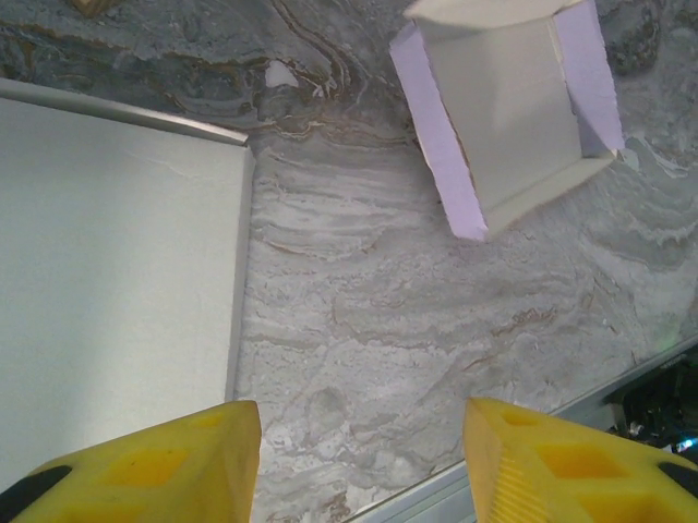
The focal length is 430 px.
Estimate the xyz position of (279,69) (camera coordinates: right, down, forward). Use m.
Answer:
(-0.048, -0.125, 0.276)

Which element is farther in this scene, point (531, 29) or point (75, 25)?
point (531, 29)

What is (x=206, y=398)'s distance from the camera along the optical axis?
216 millimetres

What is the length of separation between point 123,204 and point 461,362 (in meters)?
0.250

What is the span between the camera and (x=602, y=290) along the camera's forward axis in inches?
15.77

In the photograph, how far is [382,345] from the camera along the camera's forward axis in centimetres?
29.6

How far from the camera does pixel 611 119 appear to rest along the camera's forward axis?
14.77 inches

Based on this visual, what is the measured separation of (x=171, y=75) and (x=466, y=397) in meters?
0.296

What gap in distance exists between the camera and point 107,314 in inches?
7.83

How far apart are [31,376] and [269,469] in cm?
13.9

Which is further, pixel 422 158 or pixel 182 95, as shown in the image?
pixel 422 158

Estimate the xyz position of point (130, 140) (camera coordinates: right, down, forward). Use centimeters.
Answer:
(-11.0, -6.0, 20.8)

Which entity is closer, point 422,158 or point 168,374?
point 168,374

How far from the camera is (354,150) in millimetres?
296

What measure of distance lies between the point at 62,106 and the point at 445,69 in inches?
9.59

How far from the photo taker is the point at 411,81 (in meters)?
0.275

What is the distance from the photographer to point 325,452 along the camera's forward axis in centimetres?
27.4

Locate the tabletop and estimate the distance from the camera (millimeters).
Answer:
(360, 316), 291 millimeters
